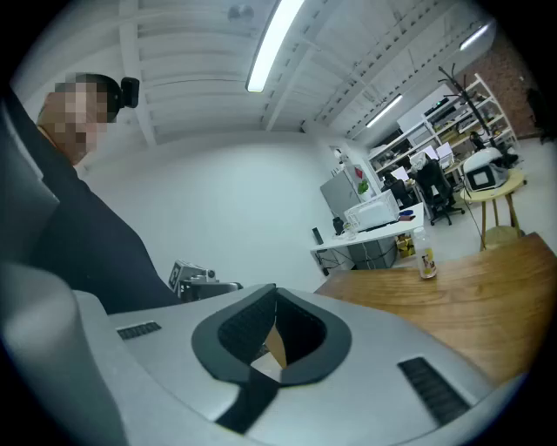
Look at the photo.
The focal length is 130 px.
In terms of distance to the camera, which is greater: point (222, 226) or point (276, 225)? Reply in plain English. Point (276, 225) is farther.
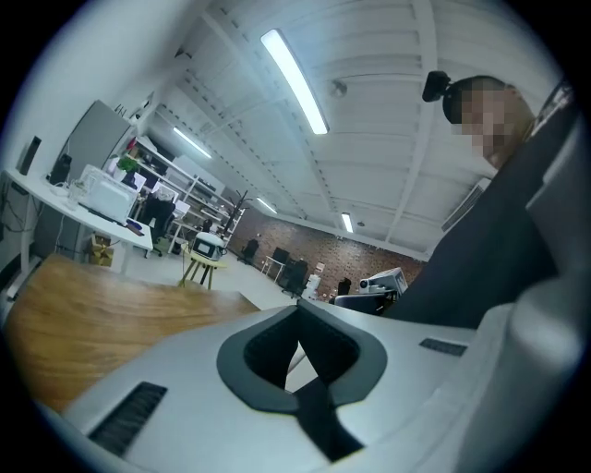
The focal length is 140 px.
In terms of distance to the camera, which is greater: point (254, 196) or point (399, 282)? Reply in plain English. Point (254, 196) is farther.
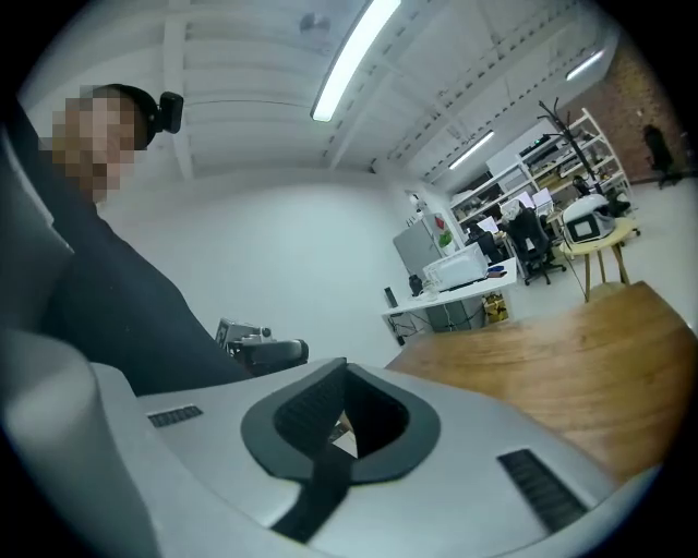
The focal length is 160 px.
In terms of distance to the camera, which is greater: point (401, 291) or point (434, 279)? Reply in plain English. Point (401, 291) is farther.
